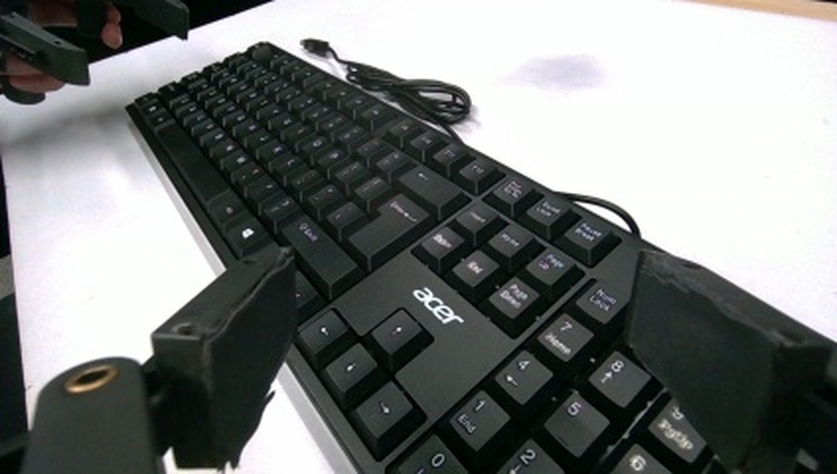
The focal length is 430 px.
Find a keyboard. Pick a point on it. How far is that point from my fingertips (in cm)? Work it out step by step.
Where the fingertips would meet: pixel (452, 262), depth ~ 11.2 cm
Keyboard: pixel (468, 372), depth ~ 13.7 cm
Forward = object depth - fingertip depth = 13.7 - 11.2 = 2.5 cm
Right of the fingertips ~ 0.7 cm
Down from the fingertips ~ 3.7 cm
Straight-line distance = sqrt(forward**2 + right**2 + down**2) = sqrt(2.5**2 + 0.7**2 + 3.7**2) = 4.5 cm
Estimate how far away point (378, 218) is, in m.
0.190
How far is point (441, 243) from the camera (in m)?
0.173
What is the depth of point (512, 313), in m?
0.145
